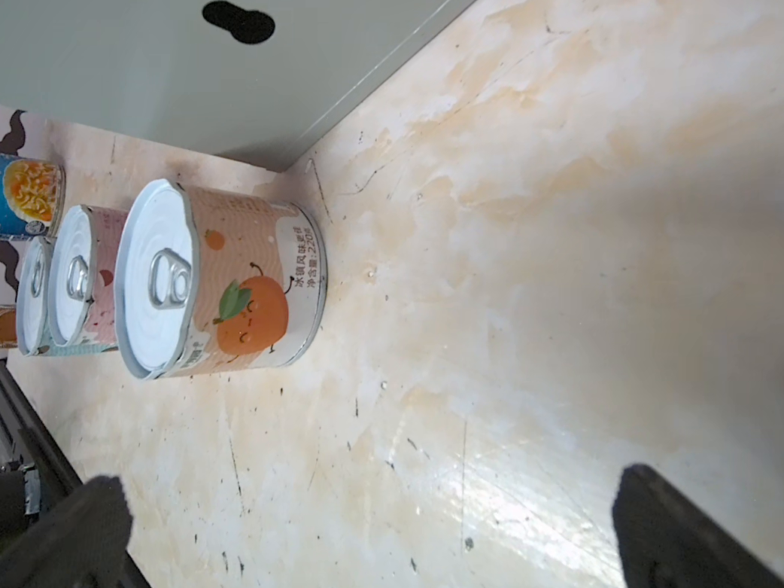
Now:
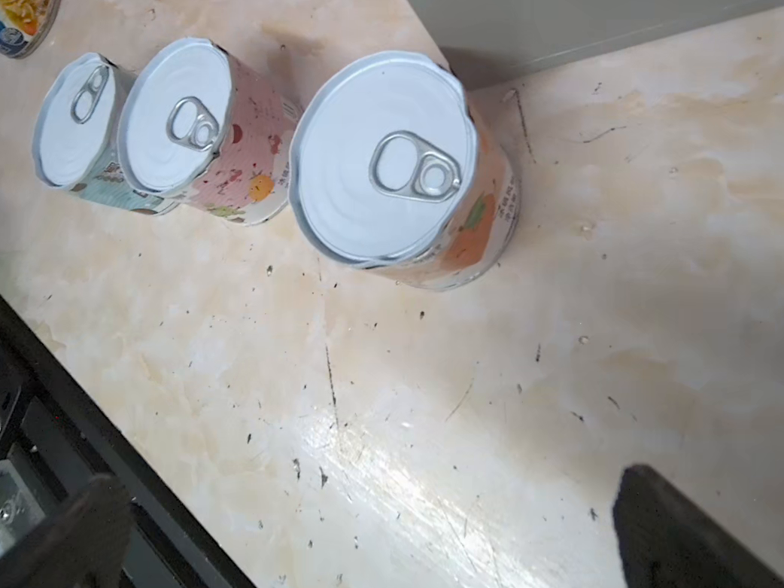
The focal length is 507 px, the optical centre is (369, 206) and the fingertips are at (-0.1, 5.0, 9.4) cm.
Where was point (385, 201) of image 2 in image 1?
[160, 314]
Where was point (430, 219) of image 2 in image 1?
[181, 321]
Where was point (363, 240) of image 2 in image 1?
[155, 353]
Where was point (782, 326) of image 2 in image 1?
[517, 329]
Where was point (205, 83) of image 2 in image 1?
[84, 242]
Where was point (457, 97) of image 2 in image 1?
[183, 208]
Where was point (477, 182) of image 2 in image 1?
[206, 279]
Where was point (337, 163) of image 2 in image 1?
[137, 289]
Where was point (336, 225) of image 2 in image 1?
[142, 344]
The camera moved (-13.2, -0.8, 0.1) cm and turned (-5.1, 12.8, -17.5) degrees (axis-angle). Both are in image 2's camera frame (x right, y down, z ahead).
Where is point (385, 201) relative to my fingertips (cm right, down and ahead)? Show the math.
Match in image 1: (160, 314)
Lens distortion: small
With the camera's turn undone = (160, 314) rotated by (5.1, -12.8, 17.5) degrees = (-4, 185)
Parallax in x = -4 − 385 = -389 px
Pixels from centre = -4 − 369 = -373 px
Depth = (focal length × move right − pixels from centre × move ahead) / parallax = (507 × (-13.2) − (-373) × 0.1) / (-389) = (-6692.4 − (-37.3)) / (-389) = -6655.1 / (-389) = 17.1 cm
Right of the camera = (x − centre x) × depth / focal length = (385 − 369) × 17.1 / 507 = 0.5 cm
Down from the camera = (y − centre y) × depth / focal length = (201 − 206) × 17.1 / 507 = -0.2 cm
From the fingertips = (right, down, depth) − fingertips = (0.5, -0.2, 17.1) − (-0.1, 5.0, 9.4) = (0.6, -5.2, 7.7) cm
Would the fingertips close on that exact spot? no
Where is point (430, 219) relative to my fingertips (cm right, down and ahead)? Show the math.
Match in image 1: (181, 321)
Lens distortion: small
With the camera's turn undone = (181, 321) rotated by (5.1, -12.8, 17.5) degrees = (20, 199)
Parallax in x = 20 − 430 = -410 px
Pixels from centre = 20 − 369 = -349 px
Depth = (focal length × move right − pixels from centre × move ahead) / parallax = (507 × (-13.2) − (-349) × 0.1) / (-410) = (-6692.4 − (-34.9)) / (-410) = -6657.5 / (-410) = 16.2 cm
Right of the camera = (x − centre x) × depth / focal length = (430 − 369) × 16.2 / 507 = 1.9 cm
Down from the camera = (y − centre y) × depth / focal length = (219 − 206) × 16.2 / 507 = 0.4 cm
From the fingertips = (right, down, depth) − fingertips = (1.9, 0.4, 16.2) − (-0.1, 5.0, 9.4) = (2.0, -4.6, 6.8) cm
Would the fingertips close on that exact spot? no
